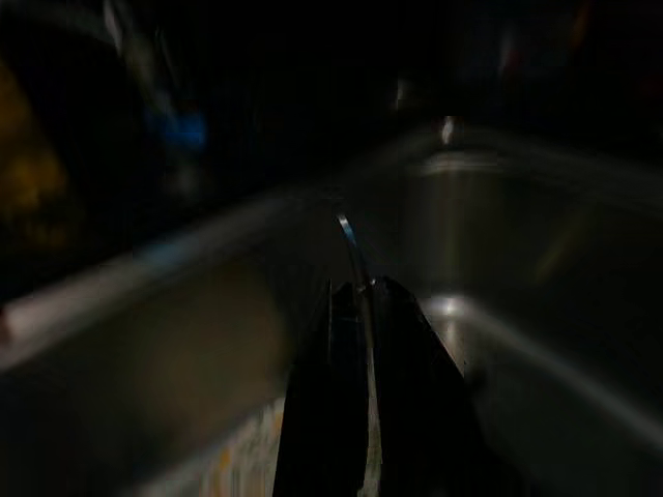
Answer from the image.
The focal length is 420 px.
1. Please report the distance between the lens and the surface at 557,352. Tell me briefly.
Depth: 391 millimetres.
2. Which lies at the greater depth: the surface at 474,252 or the surface at 94,294? Answer in a sentence.
That would be the surface at 474,252.
3. What's the distance to the surface at 380,341 from the camera position? Answer in a sentence.
The depth is 83 millimetres.
4. Please tell me the depth of the surface at 161,104 as seen from the camera. Answer in a sentence.
The camera is 326 millimetres from the surface at 161,104.
5. how far away is the surface at 579,204 from the camera in this shot
Answer in a sentence.
Its depth is about 327 millimetres.
6. Work out how far the surface at 105,305 is from the camera's viewpoint. Tell me briefly.
Approximately 289 millimetres.
7. In three-dimensional space, how far apart are the surface at 105,305 and the surface at 474,252? Answer in a sentence.
It's about 331 millimetres.
